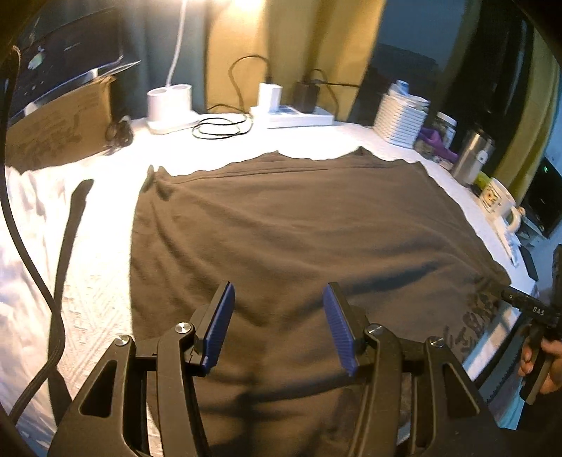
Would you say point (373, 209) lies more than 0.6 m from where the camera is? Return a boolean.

False

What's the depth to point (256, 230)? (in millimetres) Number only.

203

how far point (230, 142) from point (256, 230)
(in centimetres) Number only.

20.4

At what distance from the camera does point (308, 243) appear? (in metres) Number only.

0.211

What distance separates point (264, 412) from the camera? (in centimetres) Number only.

10.3

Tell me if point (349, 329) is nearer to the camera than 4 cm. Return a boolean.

False

